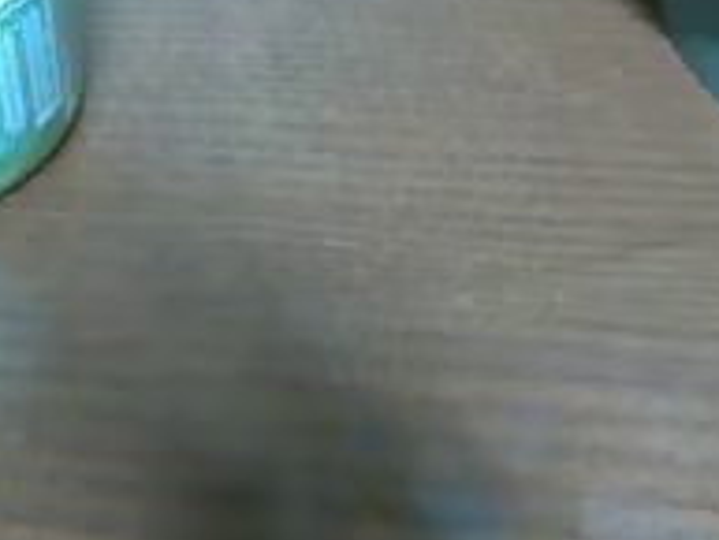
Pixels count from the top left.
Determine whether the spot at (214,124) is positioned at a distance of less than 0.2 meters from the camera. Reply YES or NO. NO.
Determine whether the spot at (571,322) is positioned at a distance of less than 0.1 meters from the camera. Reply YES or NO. NO.
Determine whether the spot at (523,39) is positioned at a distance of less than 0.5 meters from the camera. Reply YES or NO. YES.
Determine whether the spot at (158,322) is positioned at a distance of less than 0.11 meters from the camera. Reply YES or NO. NO.
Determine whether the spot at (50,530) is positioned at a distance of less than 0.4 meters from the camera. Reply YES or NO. YES.
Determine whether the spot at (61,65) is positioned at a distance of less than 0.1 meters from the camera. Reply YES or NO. NO.
